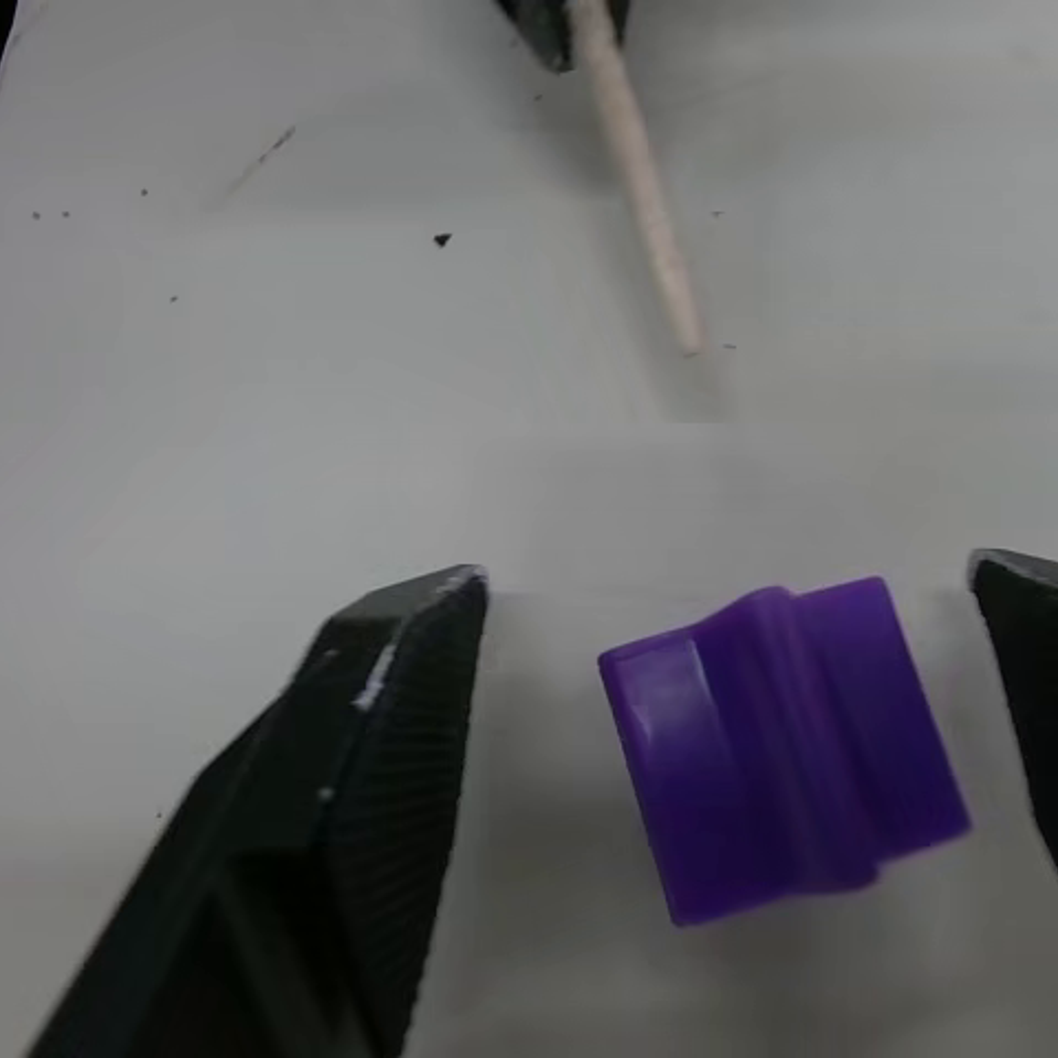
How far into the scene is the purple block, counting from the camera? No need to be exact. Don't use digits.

nine centimetres

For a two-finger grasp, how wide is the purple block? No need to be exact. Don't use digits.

three centimetres

